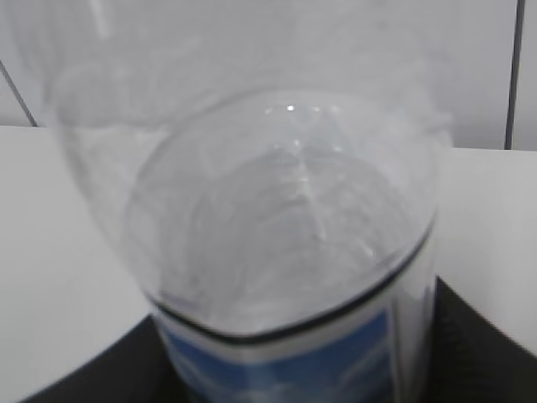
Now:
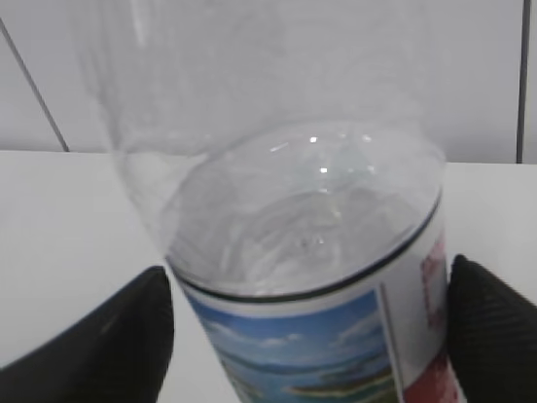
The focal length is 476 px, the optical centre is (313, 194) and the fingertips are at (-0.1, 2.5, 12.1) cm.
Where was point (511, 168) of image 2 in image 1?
[501, 156]
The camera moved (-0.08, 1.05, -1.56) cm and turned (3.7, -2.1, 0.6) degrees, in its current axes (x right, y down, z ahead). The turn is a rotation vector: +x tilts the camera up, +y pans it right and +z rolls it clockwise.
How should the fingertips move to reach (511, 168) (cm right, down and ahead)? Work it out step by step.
In image 1: (501, 156)
Lens distortion: small
Corrected for the turn = (501, 156) rotated by (-3.7, 2.1, -0.6) degrees = (521, 184)
Parallax in y = 184 − 168 = 16 px
Pixels from centre = 184 − 194 = -10 px
Depth = (focal length × move down − pixels from centre × move ahead) ÷ parallax = (476 × 1.05 − (-10) × (-1.56)) ÷ 16 = (499.8 − 15.6) ÷ 16 = 484.2 ÷ 16 = 30.3 cm
Right of the camera ≈ 12.4 cm
Down from the camera ≈ -1.6 cm
From the fingertips = (right, down, depth) − fingertips = (12.4, -1.6, 30.3) − (-0.1, 2.5, 12.1) = (12.5, -4.1, 18.2) cm
If I closed now, would that point be between the fingertips? no
